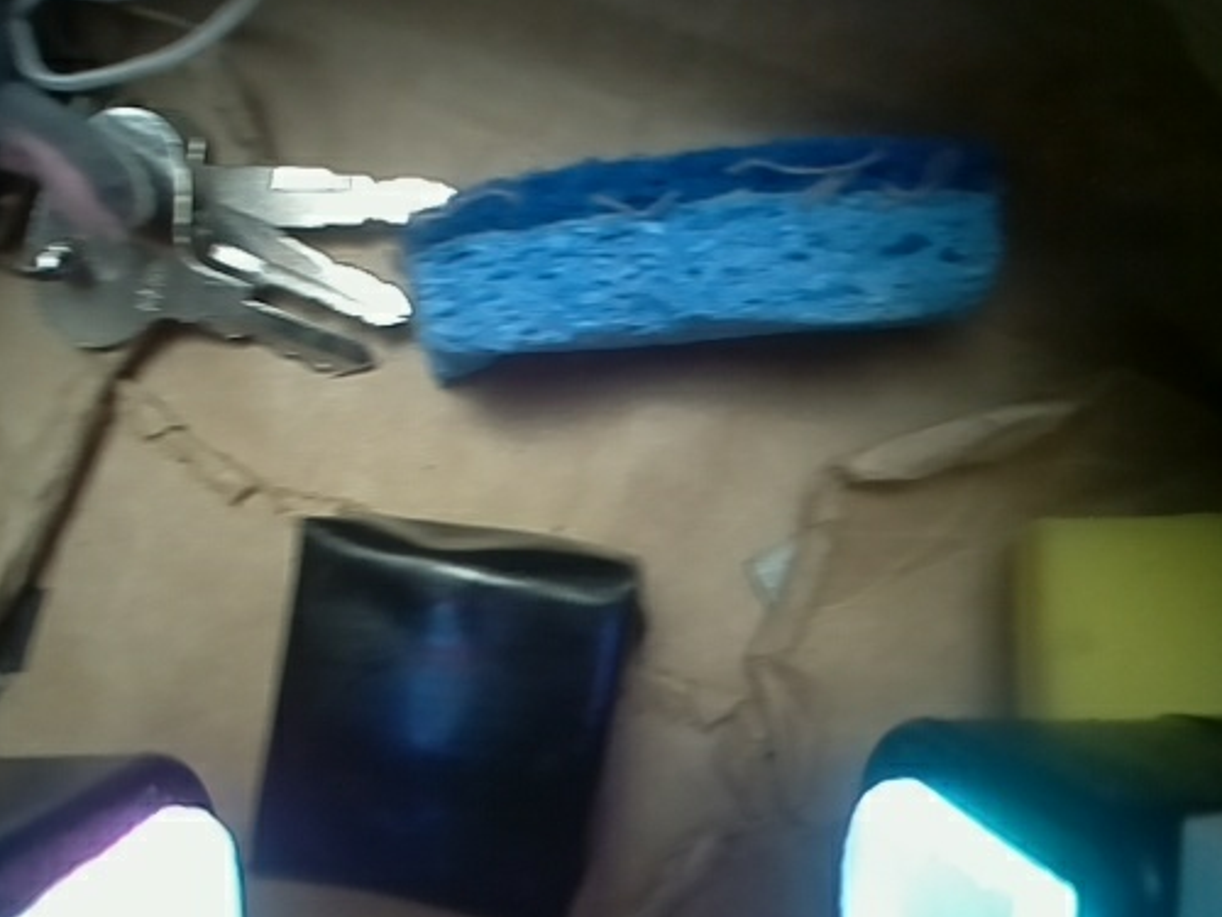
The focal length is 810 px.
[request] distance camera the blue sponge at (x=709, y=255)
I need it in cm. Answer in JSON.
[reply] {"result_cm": 8.8}
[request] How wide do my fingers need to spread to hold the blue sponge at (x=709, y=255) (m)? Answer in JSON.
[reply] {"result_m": 0.021}
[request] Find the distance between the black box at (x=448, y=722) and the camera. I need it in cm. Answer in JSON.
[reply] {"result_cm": 9.2}
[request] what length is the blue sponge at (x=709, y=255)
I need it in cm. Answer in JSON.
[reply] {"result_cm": 6.7}
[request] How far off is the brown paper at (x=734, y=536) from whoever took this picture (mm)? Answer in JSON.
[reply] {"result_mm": 112}
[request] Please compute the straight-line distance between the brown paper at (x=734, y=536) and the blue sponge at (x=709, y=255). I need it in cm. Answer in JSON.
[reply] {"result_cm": 4.1}
